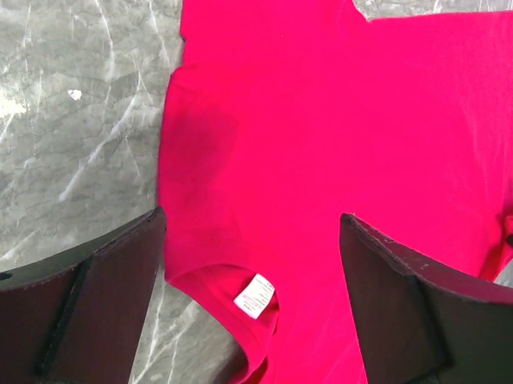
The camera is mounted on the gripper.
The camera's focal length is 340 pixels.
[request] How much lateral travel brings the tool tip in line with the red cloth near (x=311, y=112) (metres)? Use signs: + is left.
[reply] -0.05
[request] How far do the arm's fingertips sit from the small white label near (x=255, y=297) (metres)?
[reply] 0.16
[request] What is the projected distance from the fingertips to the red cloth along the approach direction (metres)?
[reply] 0.17
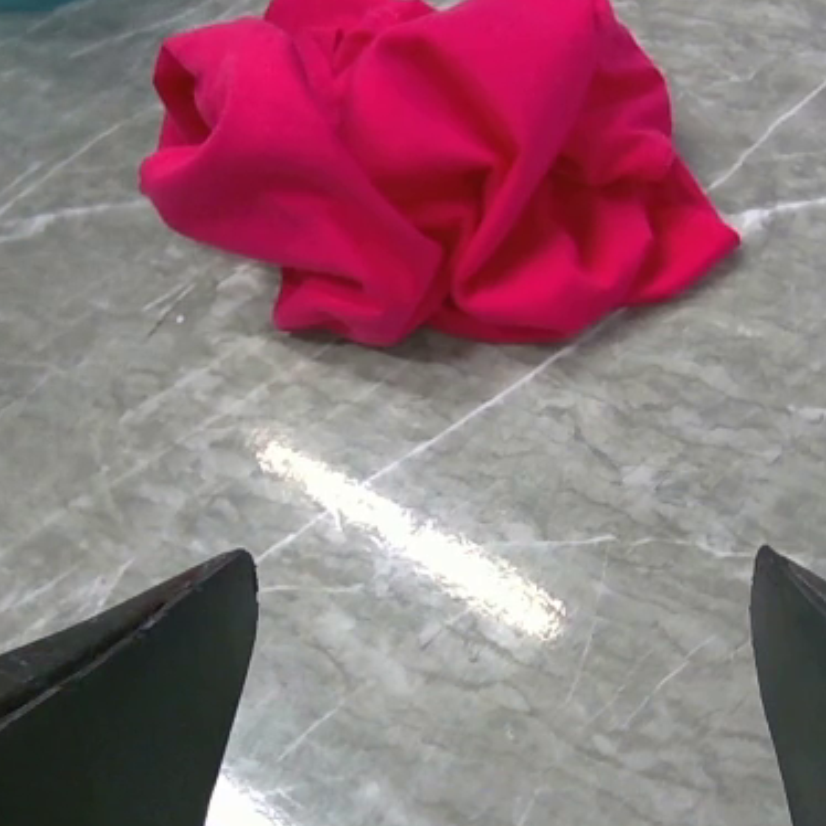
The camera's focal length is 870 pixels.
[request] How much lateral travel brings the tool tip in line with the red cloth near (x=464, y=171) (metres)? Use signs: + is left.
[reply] +0.02
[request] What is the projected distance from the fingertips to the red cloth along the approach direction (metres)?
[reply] 0.24
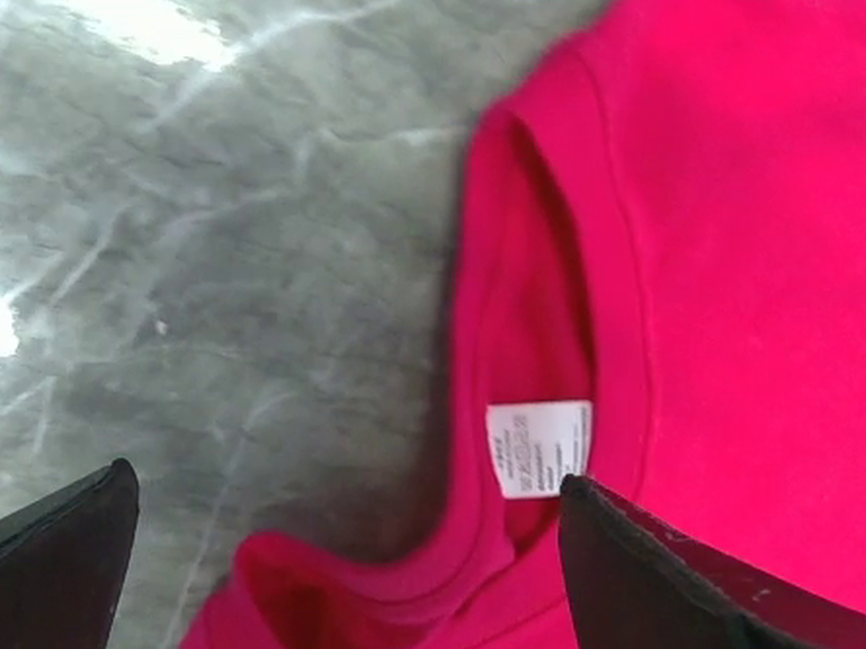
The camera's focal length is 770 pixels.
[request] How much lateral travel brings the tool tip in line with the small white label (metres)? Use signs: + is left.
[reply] -0.05
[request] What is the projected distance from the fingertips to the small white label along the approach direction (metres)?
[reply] 0.04
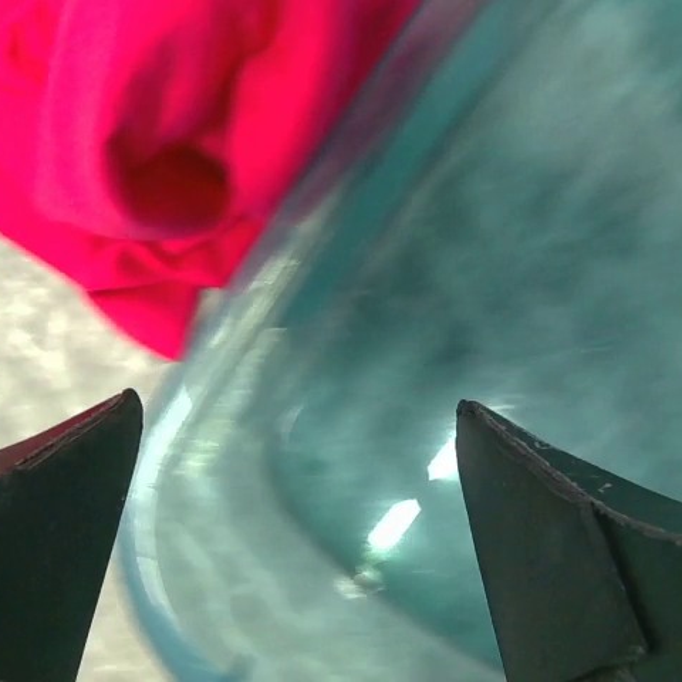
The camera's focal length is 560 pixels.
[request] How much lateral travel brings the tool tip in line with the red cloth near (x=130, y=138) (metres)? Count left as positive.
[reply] +0.05
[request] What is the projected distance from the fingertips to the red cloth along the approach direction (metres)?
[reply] 0.06
